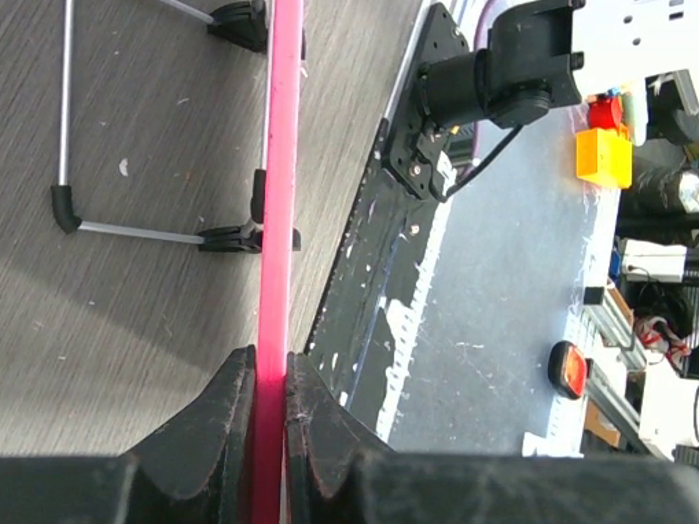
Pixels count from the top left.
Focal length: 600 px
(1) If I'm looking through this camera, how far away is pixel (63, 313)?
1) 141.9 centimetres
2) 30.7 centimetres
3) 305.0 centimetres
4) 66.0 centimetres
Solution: 2)
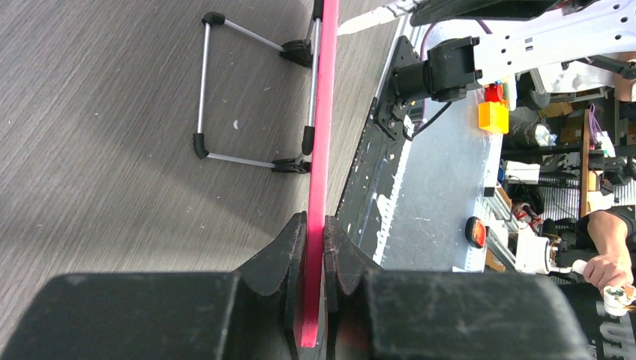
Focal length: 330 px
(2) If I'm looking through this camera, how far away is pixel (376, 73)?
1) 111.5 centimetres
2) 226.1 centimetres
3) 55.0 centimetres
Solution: 3)
